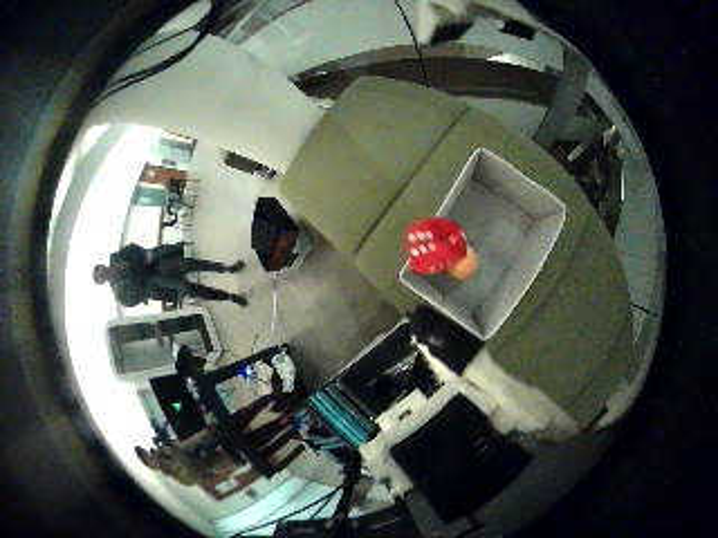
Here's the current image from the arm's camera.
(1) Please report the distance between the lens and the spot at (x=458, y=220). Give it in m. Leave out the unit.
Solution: 0.4
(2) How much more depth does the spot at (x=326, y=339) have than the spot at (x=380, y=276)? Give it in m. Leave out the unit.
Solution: 0.7
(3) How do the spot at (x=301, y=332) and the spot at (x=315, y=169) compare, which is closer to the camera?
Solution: spot at (x=315, y=169)
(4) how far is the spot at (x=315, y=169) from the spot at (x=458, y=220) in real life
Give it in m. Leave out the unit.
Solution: 0.6
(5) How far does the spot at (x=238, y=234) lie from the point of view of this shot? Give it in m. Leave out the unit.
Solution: 1.9
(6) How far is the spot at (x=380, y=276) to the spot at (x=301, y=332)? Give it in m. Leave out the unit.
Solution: 1.1
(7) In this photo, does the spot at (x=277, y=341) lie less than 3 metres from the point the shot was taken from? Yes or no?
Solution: yes
